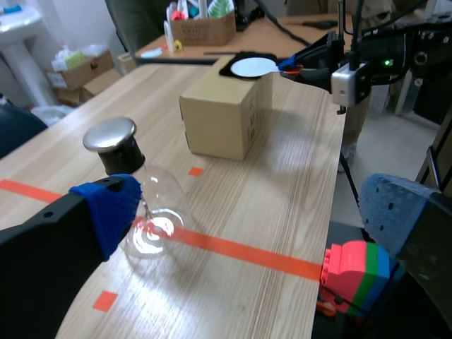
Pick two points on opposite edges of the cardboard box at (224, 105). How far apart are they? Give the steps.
Physical size ≈ 12.9 cm
Edges: (205, 154), (236, 78)
Apparent size = √((236 - 205)² + (154 - 78)²) = 82 px
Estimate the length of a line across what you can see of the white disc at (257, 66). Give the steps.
Physical size ≈ 7.1 cm
Edges: (231, 70), (275, 64)
Apparent size = √((275 - 231)² + (70 - 64)²) = 44 px
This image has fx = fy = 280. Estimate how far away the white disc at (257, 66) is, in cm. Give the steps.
Distance = focal length × physical size / apparent size = 280 × 7.1 / 44 = 45.2 cm
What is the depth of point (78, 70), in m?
1.95
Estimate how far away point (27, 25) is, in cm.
180.3
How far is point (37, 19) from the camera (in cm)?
184.4
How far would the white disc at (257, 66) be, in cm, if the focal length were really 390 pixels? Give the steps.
Distance = focal length × physical size / apparent size = 390 × 7.1 / 44 = 62.9 cm
